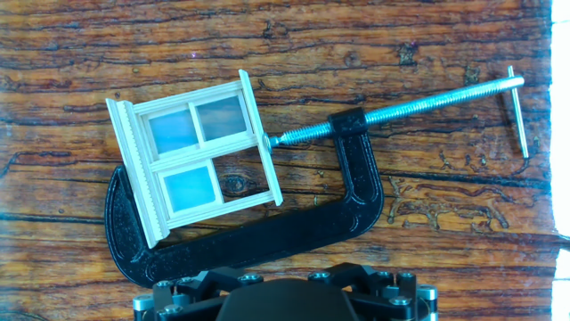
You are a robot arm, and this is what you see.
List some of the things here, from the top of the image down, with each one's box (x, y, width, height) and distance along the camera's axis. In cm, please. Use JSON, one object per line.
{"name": "white miniature window frame", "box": [107, 70, 175, 178], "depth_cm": 42.7}
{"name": "black C-clamp", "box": [105, 108, 279, 180], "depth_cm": 42.6}

